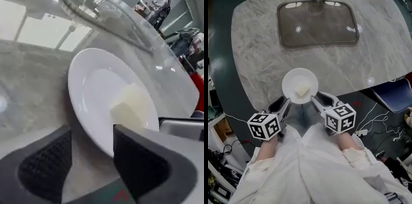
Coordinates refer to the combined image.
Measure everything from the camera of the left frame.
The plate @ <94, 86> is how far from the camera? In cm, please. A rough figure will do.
About 15 centimeters
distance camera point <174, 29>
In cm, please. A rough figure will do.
About 529 centimeters
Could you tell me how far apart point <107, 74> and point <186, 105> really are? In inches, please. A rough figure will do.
About 15 inches
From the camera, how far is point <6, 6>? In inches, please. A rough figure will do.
About 5 inches
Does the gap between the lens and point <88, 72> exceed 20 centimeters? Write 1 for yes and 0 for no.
0
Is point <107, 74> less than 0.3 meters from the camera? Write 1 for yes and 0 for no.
1
